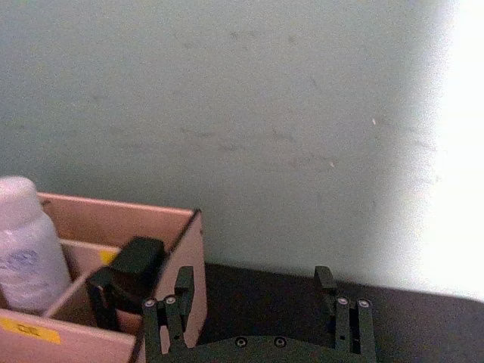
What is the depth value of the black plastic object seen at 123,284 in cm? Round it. 20 cm
